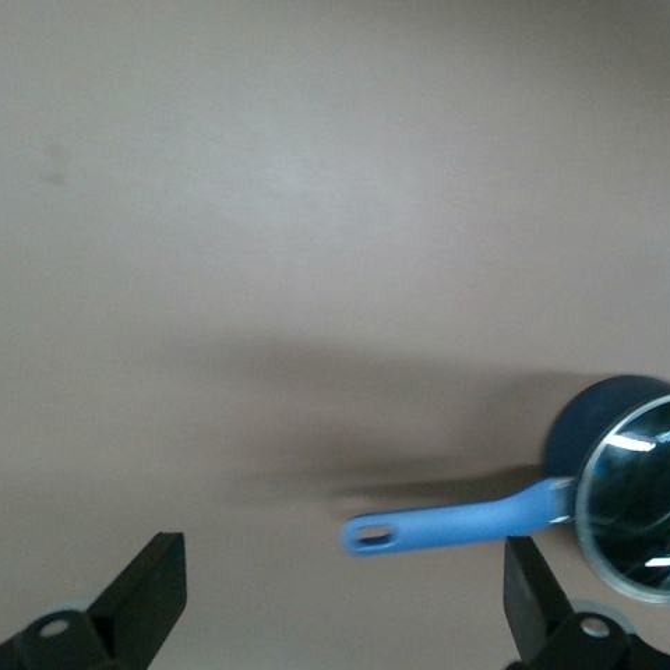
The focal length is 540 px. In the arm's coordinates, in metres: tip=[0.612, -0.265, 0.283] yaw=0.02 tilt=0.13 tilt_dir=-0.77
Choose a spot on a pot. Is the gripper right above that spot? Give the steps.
Pot: at (588, 426)
Going straight down, the gripper lands at: (337, 354)
Error right in the picture ~ 0.199 m
Error up in the picture ~ -0.057 m
Picture right, in the arm's axes = (cos(yaw), sin(yaw)) = (cos(0.02), sin(0.02)) = (1.000, 0.020)
Picture up, in the arm's axes = (-sin(yaw), cos(yaw)) = (-0.020, 1.000)
Move = error right * picture right + error up * picture up = 0.199 * (1.000, 0.020) + (-0.057) * (-0.020, 1.000) = (0.200, -0.053) m
New position = tip + move = (0.612, -0.265) + (0.200, -0.053) = (0.812, -0.318) m
Length of the move = sqrt(0.200**2 + (-0.053)**2) = 0.207 m
Lined up (within 0.02 m)? 0.207 >= 0.02, so no
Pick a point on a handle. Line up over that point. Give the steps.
Handle: at (455, 522)
Going straight down, the gripper lands at: (337, 354)
Error right in the picture ~ 0.078 m
Error up in the picture ~ -0.102 m
Picture right, in the arm's axes = (cos(yaw), sin(yaw)) = (cos(0.02), sin(0.02)) = (1.000, 0.020)
Picture up, in the arm's axes = (-sin(yaw), cos(yaw)) = (-0.020, 1.000)
Move = error right * picture right + error up * picture up = 0.078 * (1.000, 0.020) + (-0.102) * (-0.020, 1.000) = (0.080, -0.100) m
New position = tip + move = (0.612, -0.265) + (0.080, -0.100) = (0.692, -0.365) m
Length of the move = sqrt(0.080**2 + (-0.100)**2) = 0.128 m
Lined up before the move (within 0.02 m)? 0.128 >= 0.02, so no
